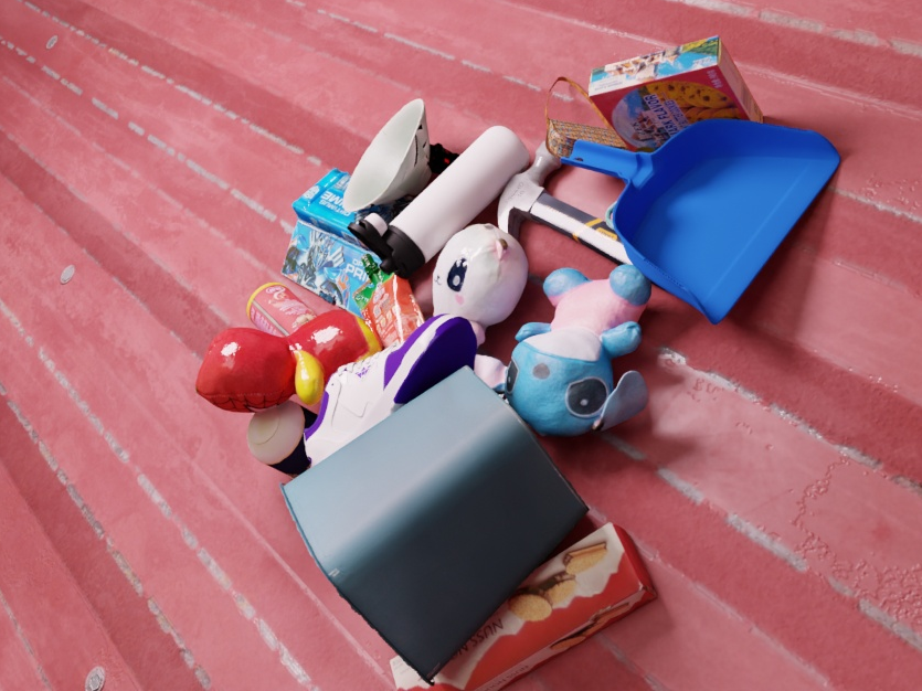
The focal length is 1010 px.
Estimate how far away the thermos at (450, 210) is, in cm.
122.0
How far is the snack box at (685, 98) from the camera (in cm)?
108.8
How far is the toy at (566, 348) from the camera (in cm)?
105.7
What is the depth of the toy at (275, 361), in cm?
119.2
